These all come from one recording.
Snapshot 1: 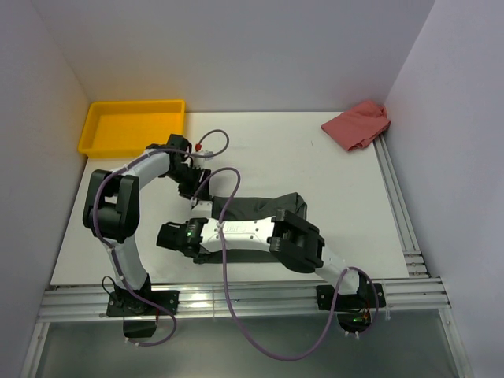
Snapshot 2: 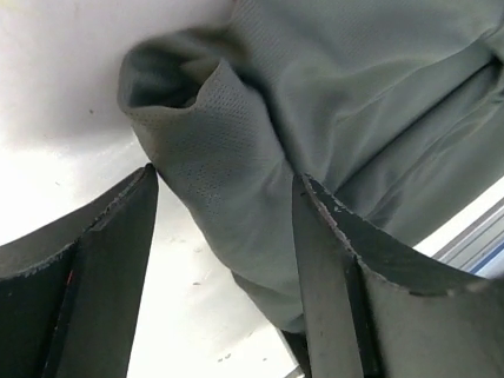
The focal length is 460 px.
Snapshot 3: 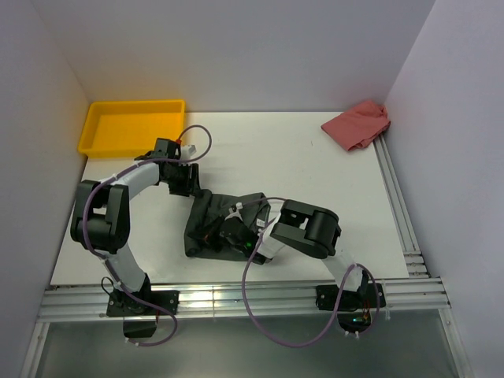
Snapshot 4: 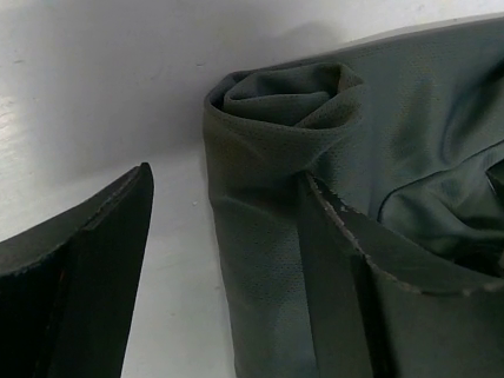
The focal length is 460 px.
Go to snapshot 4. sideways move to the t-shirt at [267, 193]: 0.6 inches to the right
